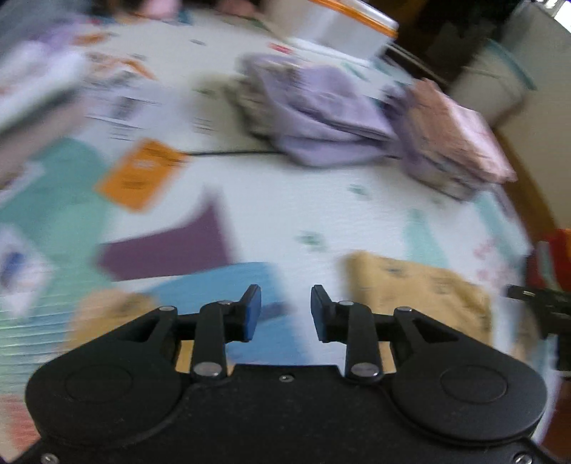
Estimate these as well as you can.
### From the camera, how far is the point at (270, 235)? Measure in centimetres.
Approximately 24.8 centimetres.

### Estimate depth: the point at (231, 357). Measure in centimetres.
Approximately 18.0 centimetres.

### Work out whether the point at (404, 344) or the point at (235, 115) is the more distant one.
The point at (235, 115).

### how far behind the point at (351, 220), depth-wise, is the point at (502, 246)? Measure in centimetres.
Approximately 17.8 centimetres.

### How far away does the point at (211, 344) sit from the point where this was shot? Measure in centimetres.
Approximately 7.1 centimetres.

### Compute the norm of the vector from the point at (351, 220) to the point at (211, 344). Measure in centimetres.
Approximately 25.3 centimetres.

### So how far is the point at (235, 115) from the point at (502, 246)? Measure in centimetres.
Approximately 63.0 centimetres.

